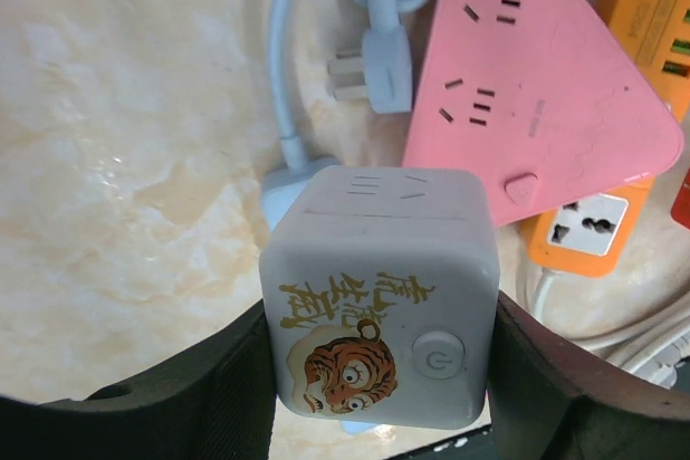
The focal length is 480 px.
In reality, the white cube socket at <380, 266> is 5 cm wide.
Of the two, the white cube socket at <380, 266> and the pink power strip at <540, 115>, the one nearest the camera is the white cube socket.
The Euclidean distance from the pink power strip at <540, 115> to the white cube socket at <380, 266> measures 13 cm.
